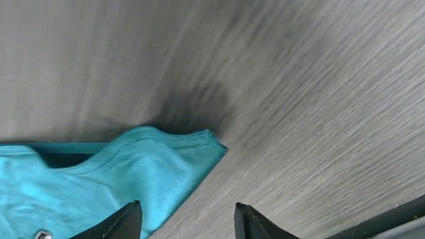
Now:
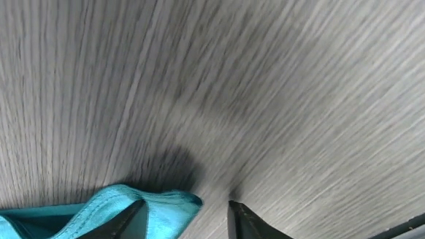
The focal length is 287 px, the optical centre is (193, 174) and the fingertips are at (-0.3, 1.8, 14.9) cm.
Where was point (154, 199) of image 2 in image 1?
[180, 143]
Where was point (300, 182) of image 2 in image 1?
[324, 139]
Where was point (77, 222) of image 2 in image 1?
[97, 161]
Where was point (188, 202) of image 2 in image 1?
[216, 145]
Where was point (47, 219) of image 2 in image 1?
[70, 156]
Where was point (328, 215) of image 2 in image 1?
[343, 182]
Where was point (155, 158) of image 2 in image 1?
[194, 94]
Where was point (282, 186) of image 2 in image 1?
[306, 141]
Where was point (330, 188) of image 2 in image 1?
[351, 150]
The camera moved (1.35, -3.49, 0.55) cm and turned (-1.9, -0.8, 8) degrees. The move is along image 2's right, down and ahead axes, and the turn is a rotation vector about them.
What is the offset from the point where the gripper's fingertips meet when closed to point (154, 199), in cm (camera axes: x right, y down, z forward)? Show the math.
Same point in image 1: (180, 143)
Lens distortion: small
Without the rotation = (180, 143) rotated by (1.9, 0.8, -8) degrees = (179, 135)
Disparity in y = 135 - 199 = -64 px
Pixels from centre = 135 - 174 = -39 px
Depth = (focal length * move down - pixels from centre * move ahead) / disparity = (287 * (-3.49) - (-39) * 0.55) / (-64) = (-1001.63 - (-21.45)) / (-64) = -980.18 / (-64) = 15.3 cm
Right of the camera = (x - centre x) * depth / focal length = (154 - 193) * 15.3 / 287 = -2.1 cm
Down from the camera = (y - centre y) * depth / focal length = (199 - 174) * 15.3 / 287 = 1.3 cm
From the fingertips = (right, down, depth) - fingertips = (-2.1, 1.3, 15.3) - (-0.3, 1.8, 14.9) = (-1.8, -0.5, 0.4) cm
Would closing now pinch that exact spot? maybe
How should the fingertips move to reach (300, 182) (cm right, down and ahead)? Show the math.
Same point in image 1: (324, 139)
Lens distortion: small
Without the rotation = (324, 139) rotated by (1.9, 0.8, -8) degrees = (323, 111)
Disparity in y = 111 - 182 = -71 px
Pixels from centre = 111 - 174 = -63 px
Depth = (focal length * move down - pixels from centre * move ahead) / disparity = (287 * (-3.49) - (-63) * 0.55) / (-71) = (-1001.63 - (-34.65)) / (-71) = -966.98 / (-71) = 13.6 cm
Right of the camera = (x - centre x) * depth / focal length = (300 - 193) * 13.6 / 287 = 5.1 cm
Down from the camera = (y - centre y) * depth / focal length = (182 - 174) * 13.6 / 287 = 0.4 cm
From the fingertips = (right, down, depth) - fingertips = (5.1, 0.4, 13.6) - (-0.3, 1.8, 14.9) = (5.4, -1.4, -1.3) cm
Would closing now pinch that exact spot? no
